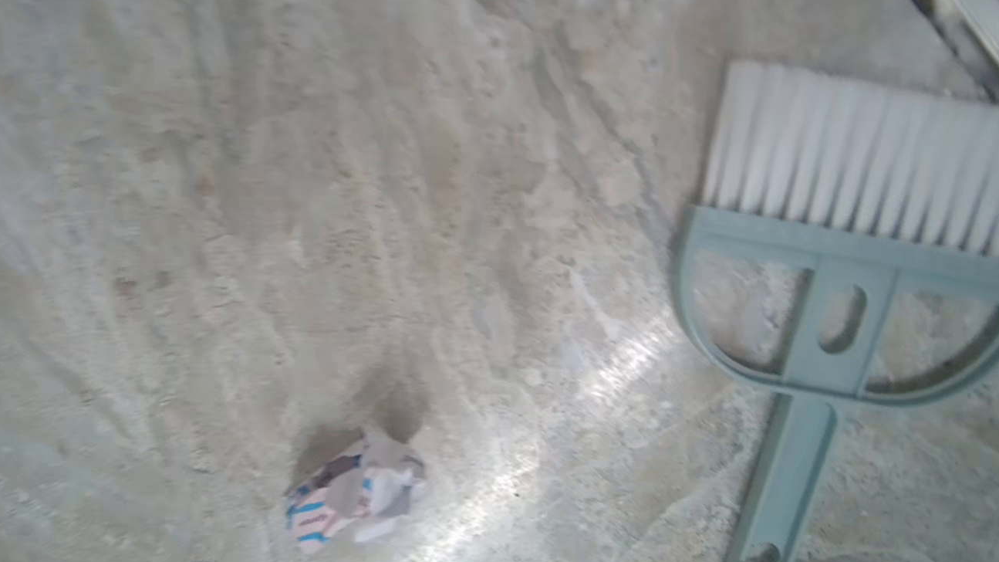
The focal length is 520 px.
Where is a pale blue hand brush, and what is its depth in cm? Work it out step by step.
Pixel: (895, 191)
Opposite edges: (673, 286), (985, 375)
Size in pixels = √((985 − 673)² + (375 − 286)²) = 324 px
True size ≈ 10.3 cm
Distance = focal length × true size / size in pixels = 520 × 10.3 / 324 = 16.5 cm
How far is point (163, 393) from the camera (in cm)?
18.0
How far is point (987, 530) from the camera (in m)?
0.181
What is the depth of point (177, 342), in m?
0.176
